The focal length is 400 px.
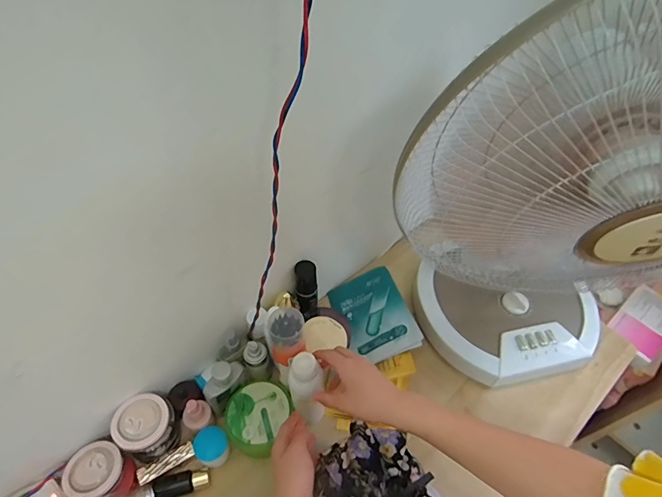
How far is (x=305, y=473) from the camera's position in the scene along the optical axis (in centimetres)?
44.5

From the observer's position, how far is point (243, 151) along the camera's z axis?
500 millimetres

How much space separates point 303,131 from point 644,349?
2.753 ft

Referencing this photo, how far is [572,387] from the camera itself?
2.224 feet

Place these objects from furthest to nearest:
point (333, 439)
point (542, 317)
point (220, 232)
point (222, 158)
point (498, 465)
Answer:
point (542, 317) → point (333, 439) → point (220, 232) → point (222, 158) → point (498, 465)

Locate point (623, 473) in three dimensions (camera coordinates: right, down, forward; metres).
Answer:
(0.226, 0.174, 0.311)

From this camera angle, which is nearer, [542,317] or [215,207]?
[215,207]

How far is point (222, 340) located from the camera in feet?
2.05

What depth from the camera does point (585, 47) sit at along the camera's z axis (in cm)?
35.2

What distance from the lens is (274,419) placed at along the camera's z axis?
0.59m

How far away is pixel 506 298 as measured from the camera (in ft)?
2.31

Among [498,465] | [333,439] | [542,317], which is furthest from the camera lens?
[542,317]

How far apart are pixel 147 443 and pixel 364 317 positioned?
38.6 centimetres

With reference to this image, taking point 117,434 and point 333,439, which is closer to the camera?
point 117,434

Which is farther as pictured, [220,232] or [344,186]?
[344,186]

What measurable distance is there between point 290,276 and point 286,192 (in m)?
0.14

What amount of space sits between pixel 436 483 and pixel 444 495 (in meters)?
0.02

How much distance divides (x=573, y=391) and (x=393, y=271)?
0.38m

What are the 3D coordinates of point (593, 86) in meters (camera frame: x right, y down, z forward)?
(0.250, -0.154, 0.384)

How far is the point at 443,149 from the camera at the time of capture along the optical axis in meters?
0.44

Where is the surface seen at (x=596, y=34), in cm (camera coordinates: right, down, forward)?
(22.4, -18.0, 34.0)

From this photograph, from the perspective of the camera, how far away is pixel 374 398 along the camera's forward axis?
0.46 meters

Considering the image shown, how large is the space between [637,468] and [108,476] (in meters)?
0.60
